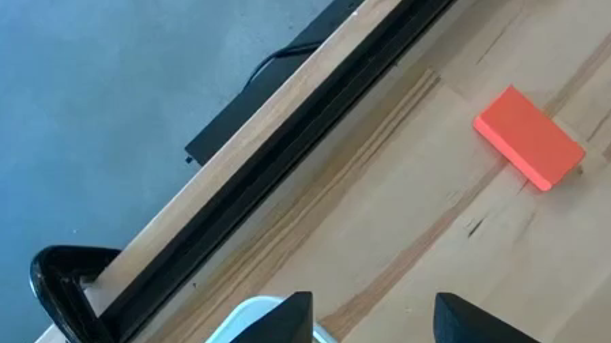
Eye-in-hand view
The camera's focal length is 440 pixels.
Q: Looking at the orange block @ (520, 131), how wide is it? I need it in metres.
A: 0.032 metres
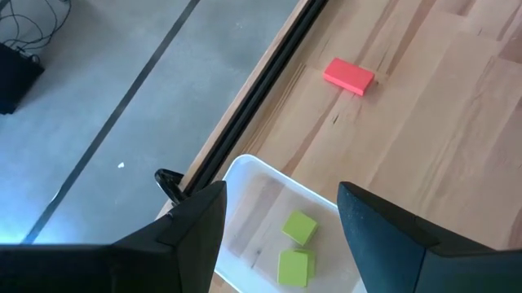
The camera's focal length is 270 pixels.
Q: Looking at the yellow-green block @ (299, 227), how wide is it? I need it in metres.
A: 0.031 metres
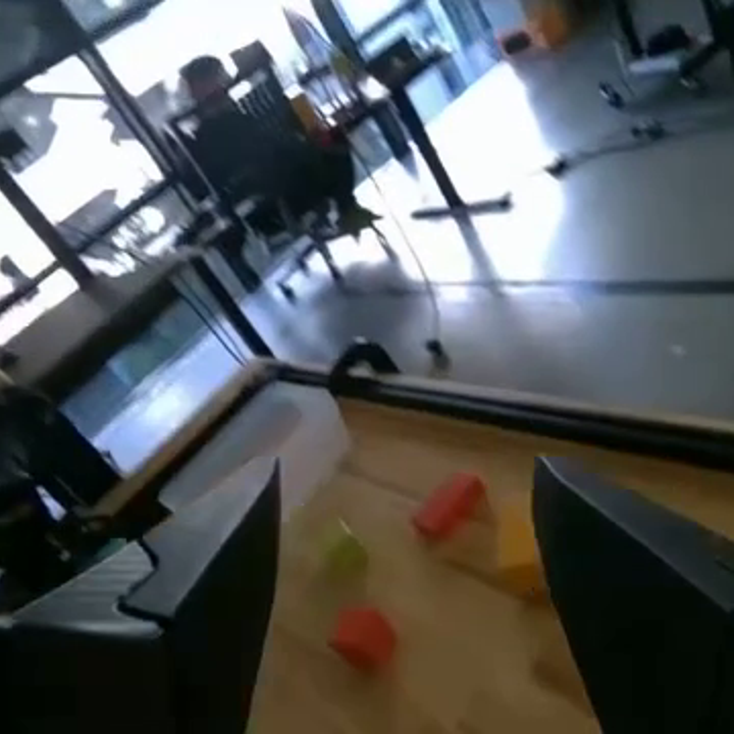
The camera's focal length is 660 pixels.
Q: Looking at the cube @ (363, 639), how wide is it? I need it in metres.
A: 0.044 metres
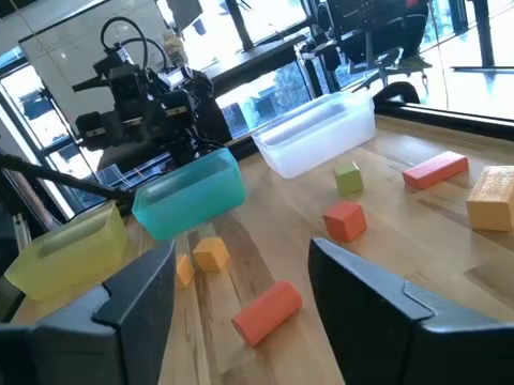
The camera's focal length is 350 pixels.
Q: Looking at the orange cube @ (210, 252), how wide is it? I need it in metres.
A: 0.040 metres
